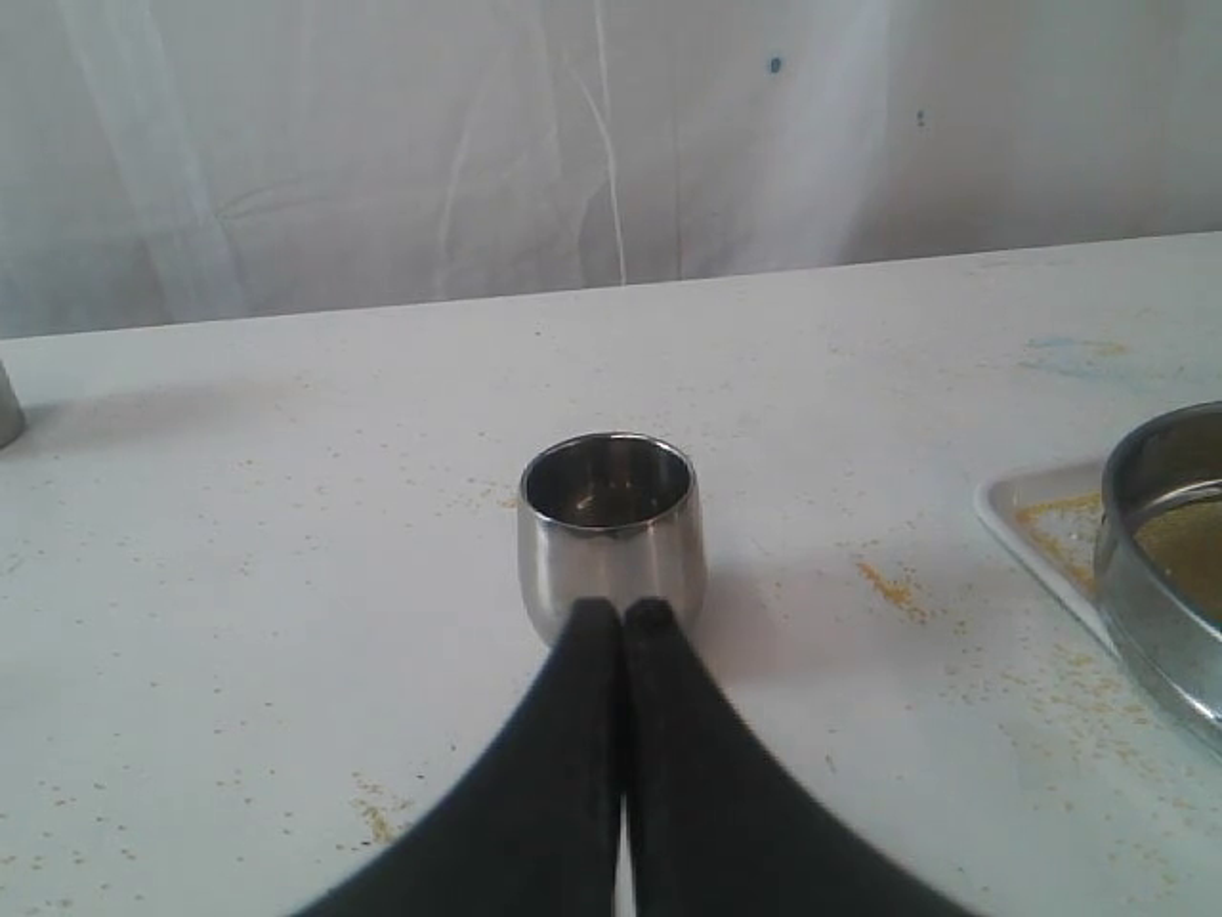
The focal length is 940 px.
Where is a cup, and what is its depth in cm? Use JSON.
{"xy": [608, 501], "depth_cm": 38.6}
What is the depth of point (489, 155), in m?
0.741
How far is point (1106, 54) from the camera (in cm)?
71.6
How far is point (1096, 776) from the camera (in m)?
0.313
